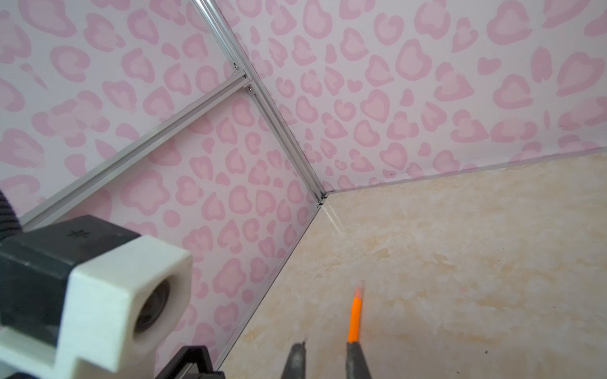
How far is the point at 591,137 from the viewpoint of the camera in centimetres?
45.3

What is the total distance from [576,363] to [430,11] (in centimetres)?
52.6

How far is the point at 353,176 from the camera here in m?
0.805

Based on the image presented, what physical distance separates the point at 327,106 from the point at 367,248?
1.174 feet

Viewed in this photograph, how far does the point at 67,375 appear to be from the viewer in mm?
83

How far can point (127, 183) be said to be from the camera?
563 millimetres

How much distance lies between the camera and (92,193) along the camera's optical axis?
0.489m

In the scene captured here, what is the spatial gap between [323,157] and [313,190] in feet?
0.397

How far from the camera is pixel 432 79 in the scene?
1.782ft

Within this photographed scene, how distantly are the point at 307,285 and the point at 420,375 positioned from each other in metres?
0.291

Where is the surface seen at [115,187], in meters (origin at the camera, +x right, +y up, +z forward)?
(-0.357, 0.002, 0.548)

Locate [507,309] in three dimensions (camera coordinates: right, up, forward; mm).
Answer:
(270, -148, 331)

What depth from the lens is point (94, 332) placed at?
8.0 cm

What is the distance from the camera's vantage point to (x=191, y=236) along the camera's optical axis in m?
0.633

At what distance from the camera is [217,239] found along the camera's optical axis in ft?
2.214

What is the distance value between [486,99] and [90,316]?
63.1cm

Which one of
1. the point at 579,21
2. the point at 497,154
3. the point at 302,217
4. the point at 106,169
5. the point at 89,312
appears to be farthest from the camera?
the point at 302,217

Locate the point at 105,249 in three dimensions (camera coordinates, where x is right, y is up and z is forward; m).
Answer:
(-0.064, -0.019, 0.093)

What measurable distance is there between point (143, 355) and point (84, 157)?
1.833 ft

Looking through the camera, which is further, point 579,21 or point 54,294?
point 579,21

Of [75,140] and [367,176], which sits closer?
[75,140]

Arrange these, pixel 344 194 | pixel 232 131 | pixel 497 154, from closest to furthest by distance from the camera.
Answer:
1. pixel 497 154
2. pixel 232 131
3. pixel 344 194
